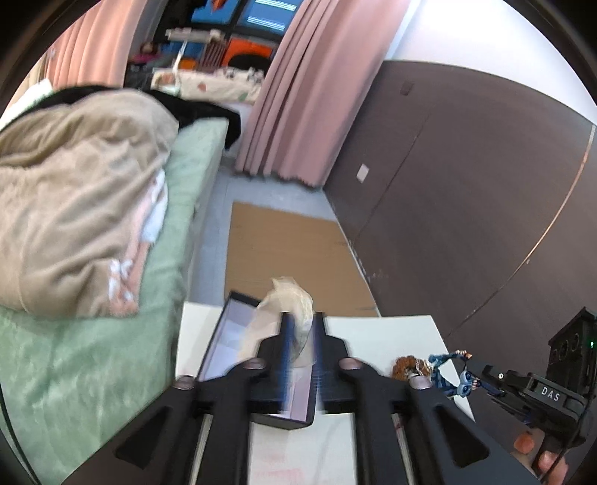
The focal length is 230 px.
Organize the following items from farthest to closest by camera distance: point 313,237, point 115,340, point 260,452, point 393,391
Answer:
point 313,237 > point 115,340 > point 260,452 > point 393,391

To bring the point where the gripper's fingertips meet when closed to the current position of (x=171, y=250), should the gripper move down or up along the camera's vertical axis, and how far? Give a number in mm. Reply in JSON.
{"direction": "up", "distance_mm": 49}

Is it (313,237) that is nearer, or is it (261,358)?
(261,358)

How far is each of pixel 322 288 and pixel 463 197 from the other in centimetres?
70.6

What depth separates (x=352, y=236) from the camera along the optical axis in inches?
52.51

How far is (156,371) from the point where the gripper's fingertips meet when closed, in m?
0.19

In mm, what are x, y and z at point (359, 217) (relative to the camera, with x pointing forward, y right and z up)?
(1282, 344, 240)

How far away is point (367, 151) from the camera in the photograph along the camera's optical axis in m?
1.27

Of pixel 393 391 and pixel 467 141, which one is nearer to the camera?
pixel 393 391

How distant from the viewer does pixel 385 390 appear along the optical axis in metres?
0.07

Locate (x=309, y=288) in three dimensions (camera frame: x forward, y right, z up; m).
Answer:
(0.987, 0.038, -0.128)

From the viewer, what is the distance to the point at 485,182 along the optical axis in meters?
0.57

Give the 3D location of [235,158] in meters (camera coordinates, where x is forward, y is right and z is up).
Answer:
(1.419, -0.440, 0.685)

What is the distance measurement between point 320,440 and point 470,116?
3.571 feet

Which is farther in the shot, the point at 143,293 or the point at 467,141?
the point at 467,141

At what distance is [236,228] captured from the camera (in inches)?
43.43

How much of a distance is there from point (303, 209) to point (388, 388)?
4.791 ft

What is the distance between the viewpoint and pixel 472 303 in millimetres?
591

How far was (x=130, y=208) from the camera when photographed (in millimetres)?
301

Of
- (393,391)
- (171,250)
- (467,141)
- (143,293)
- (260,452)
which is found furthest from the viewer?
(467,141)

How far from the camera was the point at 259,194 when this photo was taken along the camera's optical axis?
4.684 ft

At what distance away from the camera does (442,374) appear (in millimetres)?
308

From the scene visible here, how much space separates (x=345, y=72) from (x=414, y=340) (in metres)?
1.54

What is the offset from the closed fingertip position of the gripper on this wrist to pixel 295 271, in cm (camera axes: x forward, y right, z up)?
(90.3, -2.2, -2.1)

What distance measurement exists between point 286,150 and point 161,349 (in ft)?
4.96

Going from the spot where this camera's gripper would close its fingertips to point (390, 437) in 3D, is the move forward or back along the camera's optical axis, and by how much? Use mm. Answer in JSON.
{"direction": "back", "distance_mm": 87}

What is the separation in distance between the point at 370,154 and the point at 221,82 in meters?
1.08
